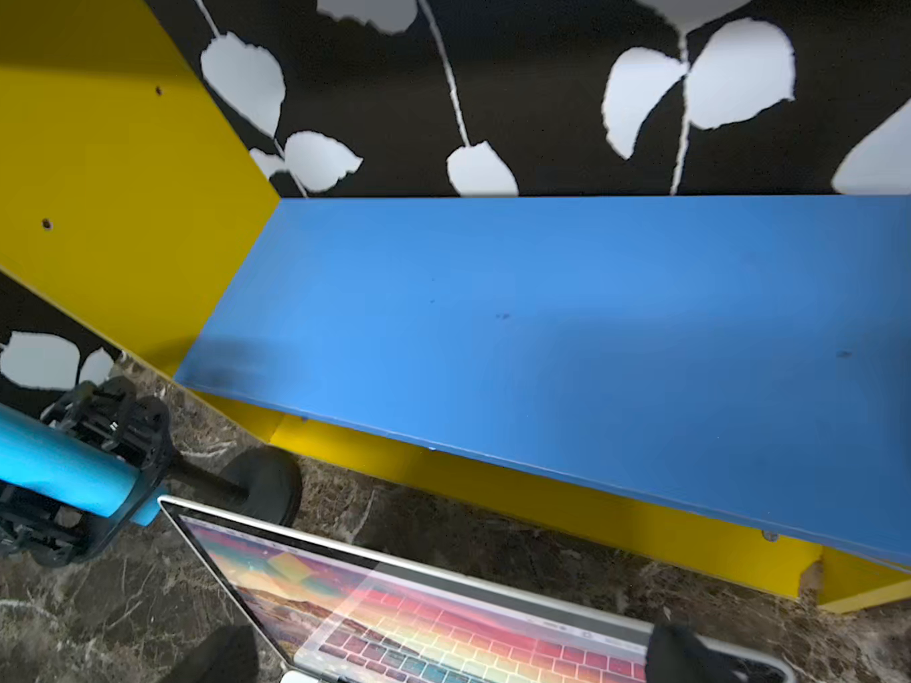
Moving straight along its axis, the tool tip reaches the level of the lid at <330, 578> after 0.104 m.
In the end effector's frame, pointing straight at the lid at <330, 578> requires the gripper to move down.
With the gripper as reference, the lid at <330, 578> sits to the left.
